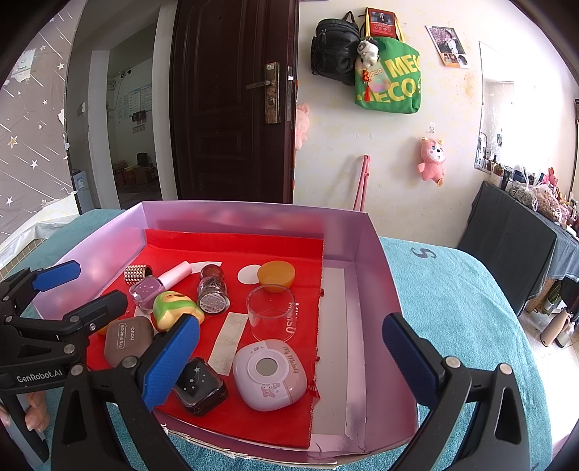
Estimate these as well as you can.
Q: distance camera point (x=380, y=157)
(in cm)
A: 102.7 centimetres
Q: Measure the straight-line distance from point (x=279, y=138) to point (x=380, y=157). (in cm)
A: 57.2 centimetres
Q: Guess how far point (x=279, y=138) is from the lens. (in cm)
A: 79.4 centimetres
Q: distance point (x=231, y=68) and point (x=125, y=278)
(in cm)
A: 96.5 centimetres
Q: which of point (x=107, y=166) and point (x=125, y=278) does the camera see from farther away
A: point (x=107, y=166)
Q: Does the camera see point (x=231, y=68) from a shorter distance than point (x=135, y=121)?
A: yes
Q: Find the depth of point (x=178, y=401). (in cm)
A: 11.9 centimetres
